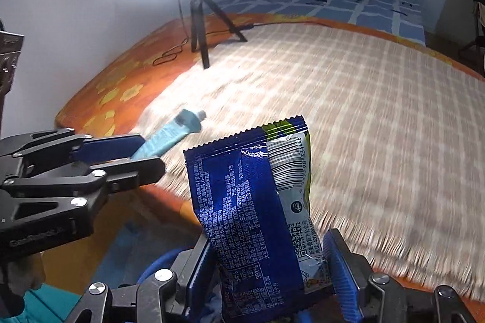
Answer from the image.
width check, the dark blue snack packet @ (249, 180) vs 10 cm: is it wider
No
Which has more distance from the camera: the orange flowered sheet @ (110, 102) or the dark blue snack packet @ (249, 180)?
Looks like the orange flowered sheet.
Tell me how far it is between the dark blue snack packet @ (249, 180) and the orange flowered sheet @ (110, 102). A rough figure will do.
About 57 cm.
